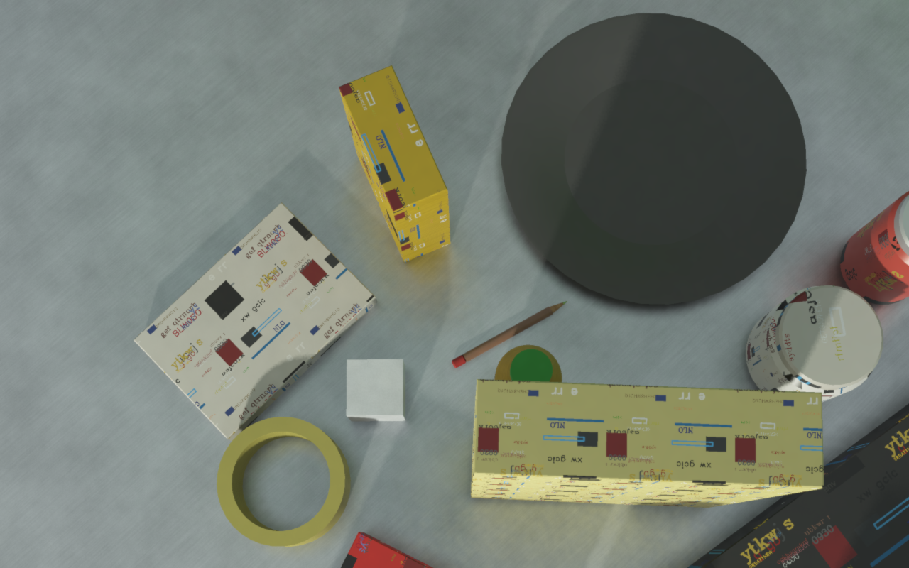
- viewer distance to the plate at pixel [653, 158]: 105.6 centimeters.
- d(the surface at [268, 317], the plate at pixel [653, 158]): 35.0 centimeters.
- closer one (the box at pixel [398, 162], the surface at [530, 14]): The box at pixel [398, 162].
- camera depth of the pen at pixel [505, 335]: 102.2 centimeters.
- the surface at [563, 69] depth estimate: 106.2 centimeters.
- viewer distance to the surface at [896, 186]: 105.4 centimeters.
